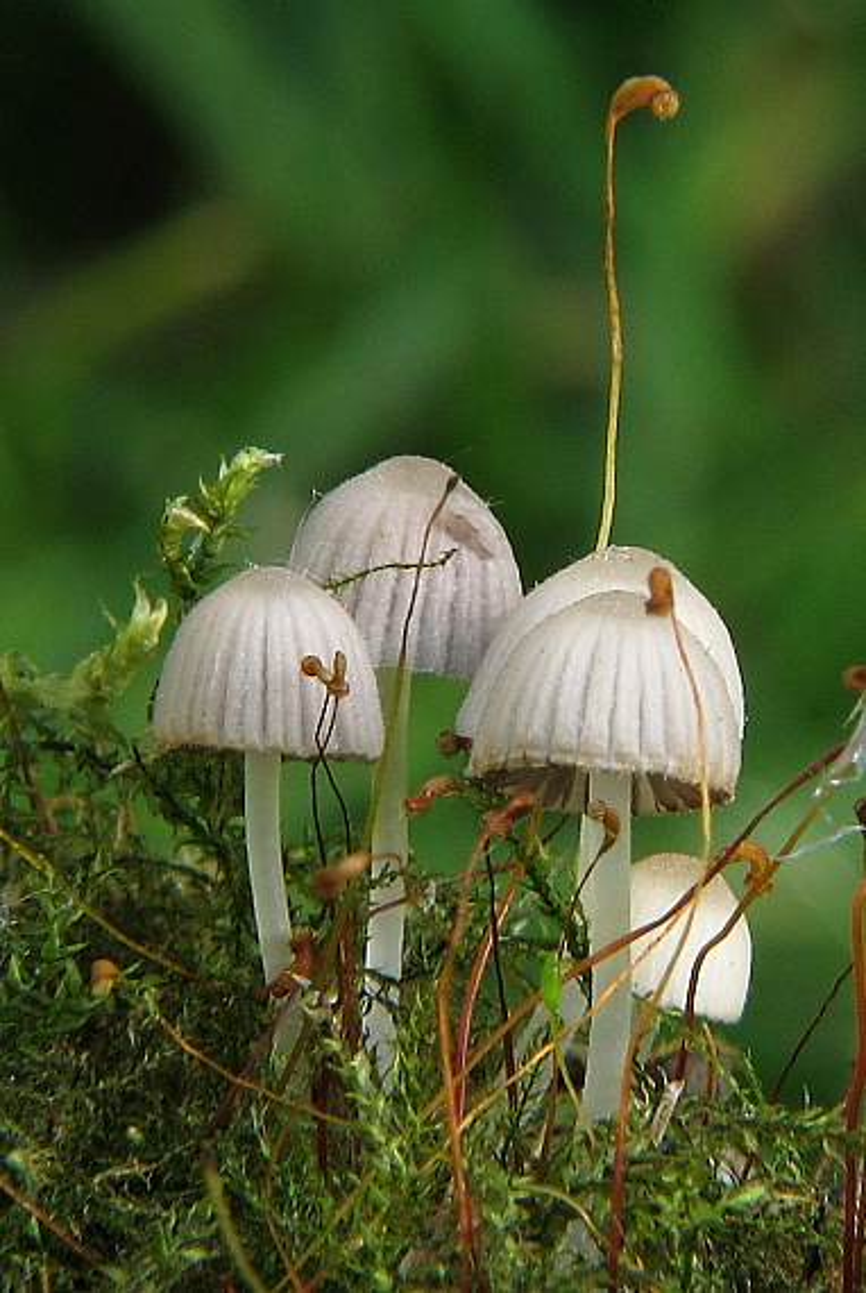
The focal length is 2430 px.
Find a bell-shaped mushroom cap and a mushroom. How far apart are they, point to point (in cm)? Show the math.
Bell-shaped mushroom cap: pixel (606, 581), depth ≈ 10.0 cm
Mushroom: pixel (409, 629), depth ≈ 10.7 cm
Difference across the image ≈ 0.8 cm
Depth difference = 10.7 - 10.0 = 0.7 cm
Distance = √(difference across the image² + depth difference²) = √(0.8² + 0.7²) = 1.1 cm
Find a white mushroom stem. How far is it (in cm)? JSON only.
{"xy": [388, 860], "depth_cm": 10.8}
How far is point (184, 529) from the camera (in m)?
0.116
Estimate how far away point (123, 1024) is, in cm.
10.5
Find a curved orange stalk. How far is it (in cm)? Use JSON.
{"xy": [615, 114], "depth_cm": 9.9}
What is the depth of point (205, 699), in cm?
9.8
